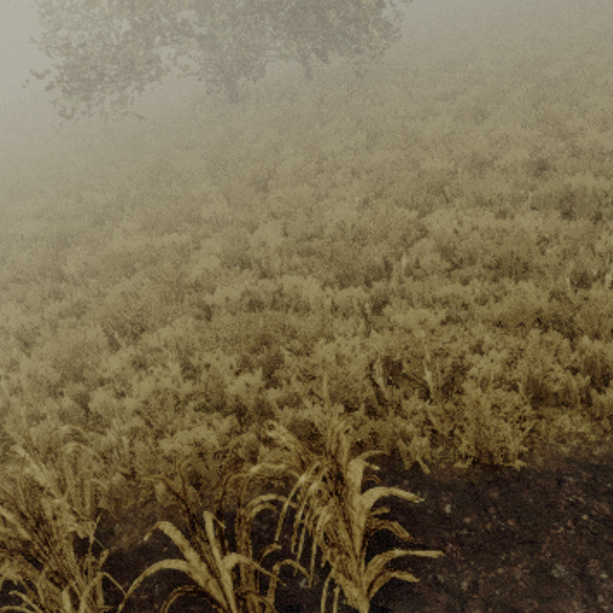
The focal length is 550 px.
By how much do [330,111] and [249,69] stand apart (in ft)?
17.5

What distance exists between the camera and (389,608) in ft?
12.8

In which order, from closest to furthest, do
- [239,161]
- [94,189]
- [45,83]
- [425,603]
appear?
[425,603]
[94,189]
[239,161]
[45,83]

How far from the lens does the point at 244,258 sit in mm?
8728

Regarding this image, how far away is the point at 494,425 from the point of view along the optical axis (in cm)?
449

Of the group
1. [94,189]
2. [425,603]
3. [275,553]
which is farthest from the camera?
[94,189]

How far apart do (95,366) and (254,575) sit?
4091 mm

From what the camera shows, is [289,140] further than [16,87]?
No

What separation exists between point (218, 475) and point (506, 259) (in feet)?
13.4

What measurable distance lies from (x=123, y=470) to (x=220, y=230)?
19.9 feet

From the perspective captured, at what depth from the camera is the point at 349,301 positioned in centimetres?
682

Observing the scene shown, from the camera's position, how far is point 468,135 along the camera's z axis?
38.1ft

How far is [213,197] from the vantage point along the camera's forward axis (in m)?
11.2

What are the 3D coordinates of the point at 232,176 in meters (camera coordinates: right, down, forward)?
(-1.59, -2.78, 11.52)

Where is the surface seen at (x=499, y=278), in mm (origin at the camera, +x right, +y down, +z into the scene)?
(2303, -353, 6691)

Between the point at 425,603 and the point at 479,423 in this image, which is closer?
the point at 425,603

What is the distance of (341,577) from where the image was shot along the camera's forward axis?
3272mm

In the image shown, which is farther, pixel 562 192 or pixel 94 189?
pixel 94 189

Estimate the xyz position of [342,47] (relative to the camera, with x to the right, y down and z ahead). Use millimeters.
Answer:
(1117, -8178, 16942)

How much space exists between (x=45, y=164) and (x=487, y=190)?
47.5ft

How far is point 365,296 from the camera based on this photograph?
6774mm

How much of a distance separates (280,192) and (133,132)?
12.0m

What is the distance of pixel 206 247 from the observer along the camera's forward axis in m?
8.26
